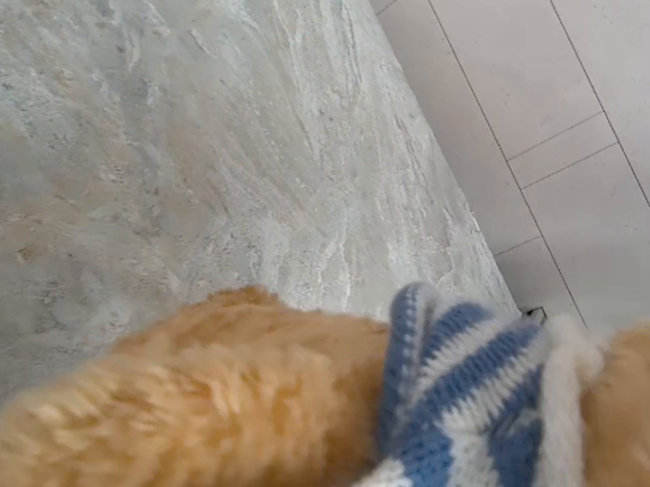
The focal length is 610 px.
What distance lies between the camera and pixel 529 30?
2.340 feet

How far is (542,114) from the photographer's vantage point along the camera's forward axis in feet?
2.404

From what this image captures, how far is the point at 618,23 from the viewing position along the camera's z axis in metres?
0.668

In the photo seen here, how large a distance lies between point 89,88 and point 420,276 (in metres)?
0.339

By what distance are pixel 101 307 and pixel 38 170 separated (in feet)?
0.244

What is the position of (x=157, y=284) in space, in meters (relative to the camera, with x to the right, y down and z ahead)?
(-0.096, 0.022, 0.348)

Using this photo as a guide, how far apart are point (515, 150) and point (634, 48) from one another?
0.546 feet

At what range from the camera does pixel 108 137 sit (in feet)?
1.173

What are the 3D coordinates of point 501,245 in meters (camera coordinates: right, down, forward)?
(0.230, 0.004, 0.801)

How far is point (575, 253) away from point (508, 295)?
107 mm

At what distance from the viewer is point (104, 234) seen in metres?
0.332

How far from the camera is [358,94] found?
0.616 metres

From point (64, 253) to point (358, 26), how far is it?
462mm

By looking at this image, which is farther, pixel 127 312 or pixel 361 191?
pixel 361 191

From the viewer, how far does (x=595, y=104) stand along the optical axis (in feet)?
2.300

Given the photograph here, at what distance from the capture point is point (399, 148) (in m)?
0.645

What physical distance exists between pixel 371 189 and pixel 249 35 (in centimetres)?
16.9

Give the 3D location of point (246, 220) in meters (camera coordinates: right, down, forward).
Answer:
(-0.055, -0.015, 0.423)

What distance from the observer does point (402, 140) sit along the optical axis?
2.156 feet
